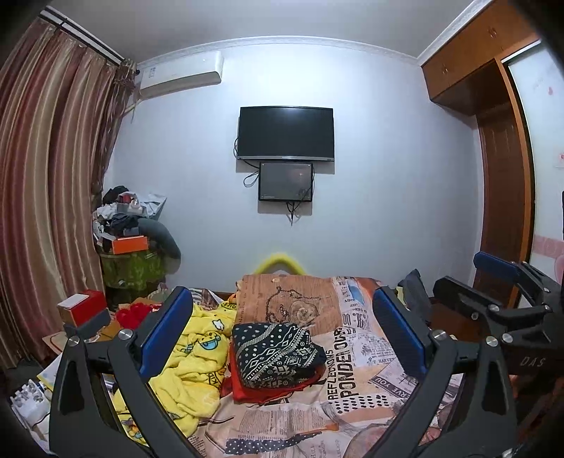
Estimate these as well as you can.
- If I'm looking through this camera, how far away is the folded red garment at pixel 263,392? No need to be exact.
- 41 cm, roughly.
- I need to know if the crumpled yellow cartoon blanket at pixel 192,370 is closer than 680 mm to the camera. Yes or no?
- yes
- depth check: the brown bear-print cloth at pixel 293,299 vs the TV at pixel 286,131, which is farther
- the TV
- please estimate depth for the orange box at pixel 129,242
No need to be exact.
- The camera is 121 cm from the orange box at pixel 129,242.
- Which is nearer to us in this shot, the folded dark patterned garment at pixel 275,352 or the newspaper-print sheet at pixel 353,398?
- The newspaper-print sheet is nearer the lens.
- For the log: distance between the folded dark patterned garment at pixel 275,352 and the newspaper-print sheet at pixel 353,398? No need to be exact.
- Roughly 22 cm.
